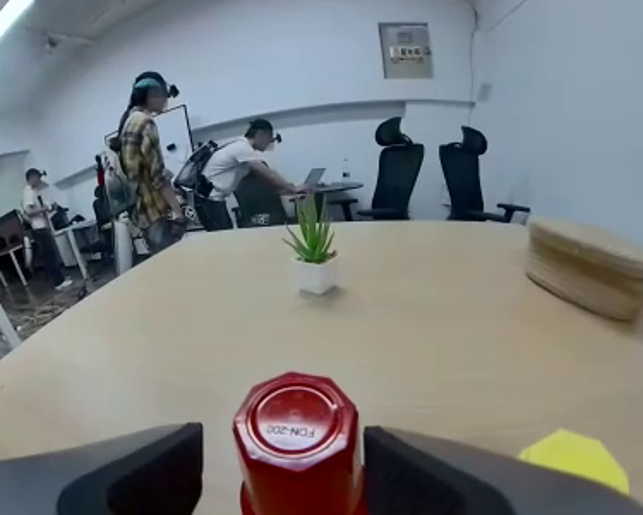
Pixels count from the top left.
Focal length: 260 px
Camera distance of the surface at (54, 208)? -> 2.736 meters.
The surface at (215, 181) or the spot at (299, 471), which one's closer? -> The spot at (299, 471).
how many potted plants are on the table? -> just one
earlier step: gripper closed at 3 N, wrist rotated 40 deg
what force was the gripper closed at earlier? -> 3 N
What's the spatial distance between the spot at (299, 471) and the surface at (319, 285)? -> 0.264 meters.
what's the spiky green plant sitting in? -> It's in a small white pot.
The surface at (146, 177) — depth? -> 1.202 meters.
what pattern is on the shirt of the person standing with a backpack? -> It has a plaid check pattern.
